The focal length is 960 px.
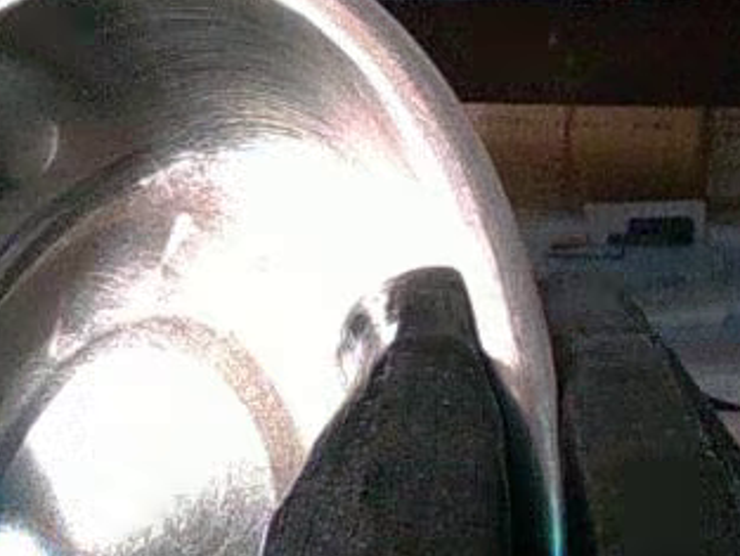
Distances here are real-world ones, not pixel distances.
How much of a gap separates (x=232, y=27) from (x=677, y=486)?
0.277ft

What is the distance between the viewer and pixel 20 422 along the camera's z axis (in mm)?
170

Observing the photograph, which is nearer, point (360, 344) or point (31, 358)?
point (360, 344)

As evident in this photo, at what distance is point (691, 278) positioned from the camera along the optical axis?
3.364ft

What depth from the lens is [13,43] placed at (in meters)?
0.149

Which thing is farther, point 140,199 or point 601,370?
point 140,199

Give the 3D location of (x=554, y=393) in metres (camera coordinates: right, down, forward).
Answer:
(0.015, 0.009, 0.076)

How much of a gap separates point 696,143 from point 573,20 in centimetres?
56.5

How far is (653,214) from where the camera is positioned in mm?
1060

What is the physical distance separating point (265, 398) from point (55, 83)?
6.2 cm

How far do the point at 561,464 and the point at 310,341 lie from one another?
62 millimetres

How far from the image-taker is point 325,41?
0.342 feet

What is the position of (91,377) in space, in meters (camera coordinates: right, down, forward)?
(-0.047, 0.017, 0.162)

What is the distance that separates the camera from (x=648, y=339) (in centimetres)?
7.9

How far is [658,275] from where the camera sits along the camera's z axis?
3.400ft

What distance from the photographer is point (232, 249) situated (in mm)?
145

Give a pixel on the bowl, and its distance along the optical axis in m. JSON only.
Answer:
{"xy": [88, 486], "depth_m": 0.154}

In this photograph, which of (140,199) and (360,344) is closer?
(360,344)
